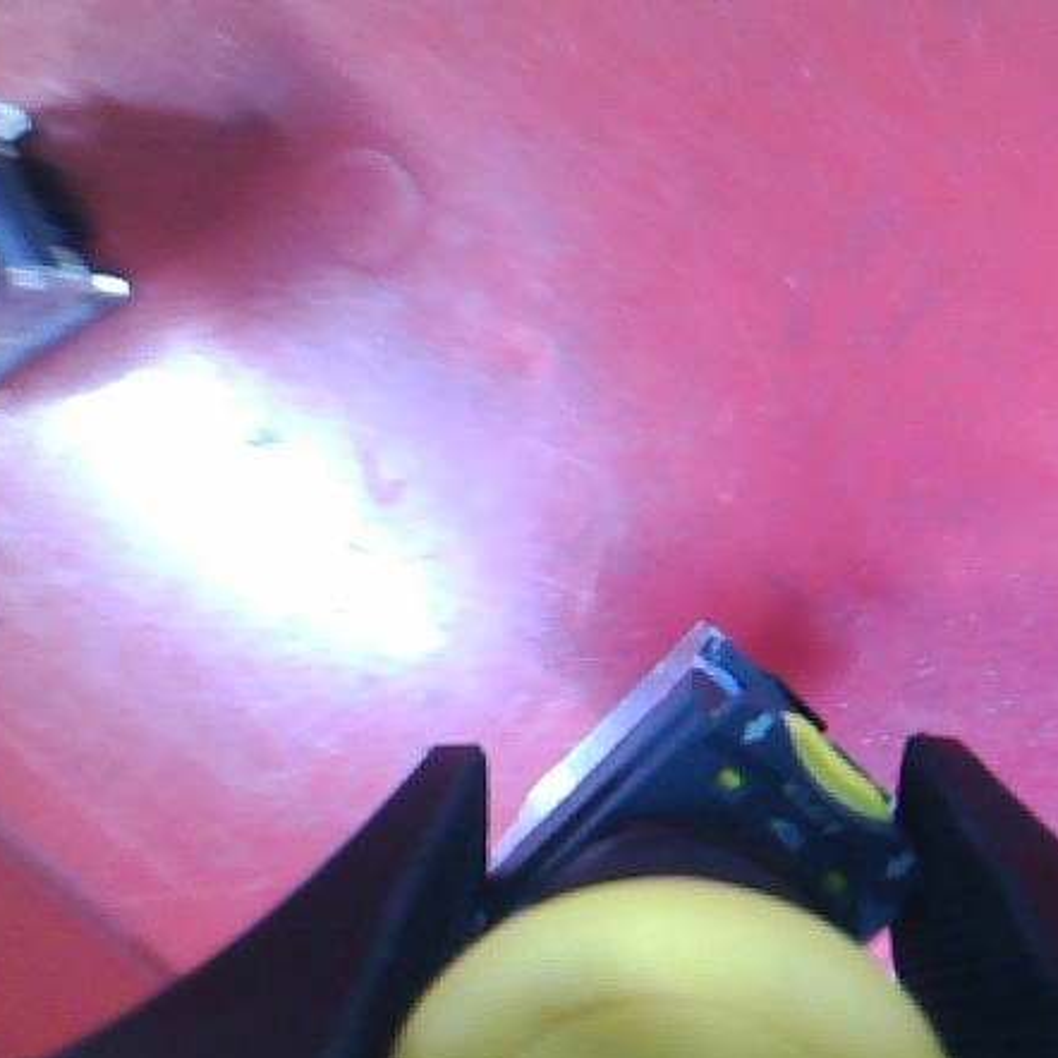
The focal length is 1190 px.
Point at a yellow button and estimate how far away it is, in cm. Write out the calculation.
Location: (824, 759)
Edges: (788, 729), (887, 820)
Apparent size = √((887 − 788)² + (820 − 729)²) = 134 px
Physical size ≈ 1.4 cm
Distance = focal length × physical size ÷ apparent size = 1190 × 1.4 ÷ 134 = 12.4 cm
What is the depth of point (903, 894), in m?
0.117
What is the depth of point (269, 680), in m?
0.171
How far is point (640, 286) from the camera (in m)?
0.157
